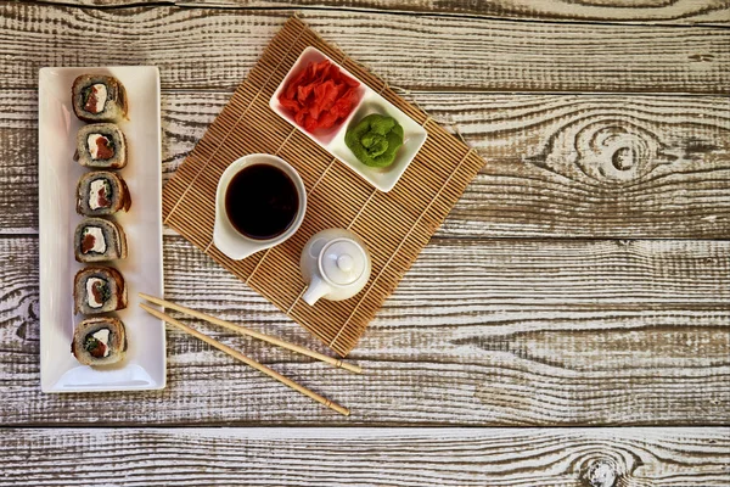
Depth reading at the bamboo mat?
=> 1015 mm
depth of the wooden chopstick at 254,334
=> 1004 mm
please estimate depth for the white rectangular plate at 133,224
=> 1012 mm
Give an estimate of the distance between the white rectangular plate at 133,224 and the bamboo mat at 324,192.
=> 192 mm
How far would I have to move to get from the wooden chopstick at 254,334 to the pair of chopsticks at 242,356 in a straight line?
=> 27 mm
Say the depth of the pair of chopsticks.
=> 1012 mm
